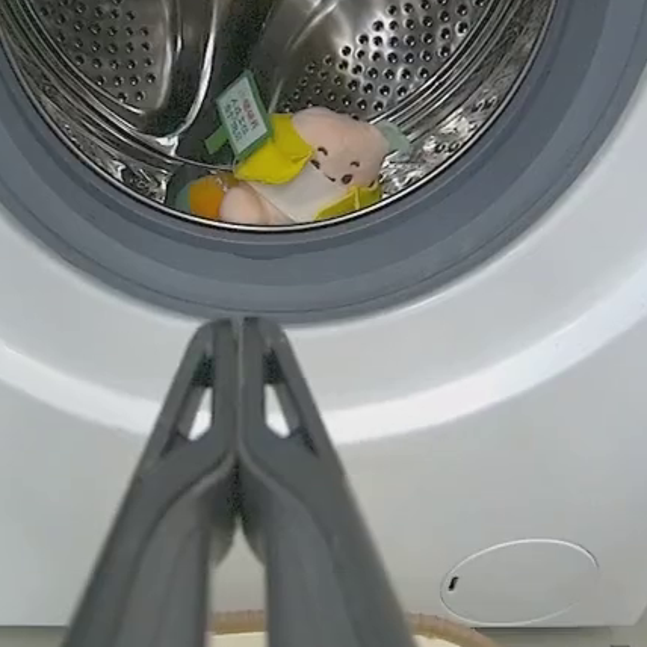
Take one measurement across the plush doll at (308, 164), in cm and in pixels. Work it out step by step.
Real span: about 16.6 cm
Endpoints: (182, 189), (402, 147)
Apparent span = sqrt((402 - 182)^2 + (189 - 147)^2) = 224 px
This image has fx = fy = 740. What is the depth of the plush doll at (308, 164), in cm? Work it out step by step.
Distance = focal length * real span / apparent span = 740 * 16.6 / 224 = 54.8 cm
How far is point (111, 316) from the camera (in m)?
0.428
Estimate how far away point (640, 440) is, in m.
0.455
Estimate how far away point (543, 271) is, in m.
0.408
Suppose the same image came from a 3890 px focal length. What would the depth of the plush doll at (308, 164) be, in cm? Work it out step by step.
Distance = focal length * real span / apparent span = 3890 * 16.6 / 224 = 288.3 cm
